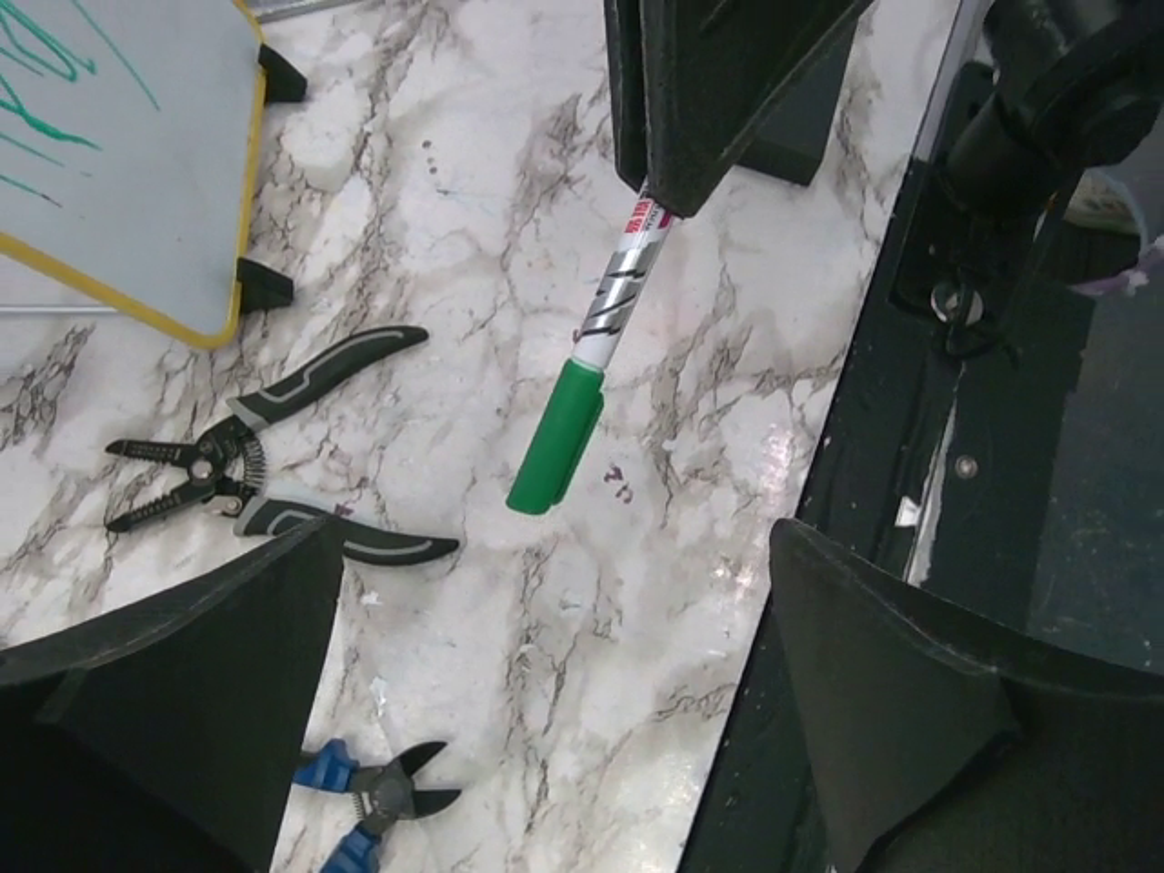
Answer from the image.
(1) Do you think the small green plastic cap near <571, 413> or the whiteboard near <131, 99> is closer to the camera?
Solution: The small green plastic cap, by the look of it.
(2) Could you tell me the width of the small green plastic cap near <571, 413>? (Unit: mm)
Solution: 13mm or so.
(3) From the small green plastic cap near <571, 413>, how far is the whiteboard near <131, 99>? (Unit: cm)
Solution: approx 29cm
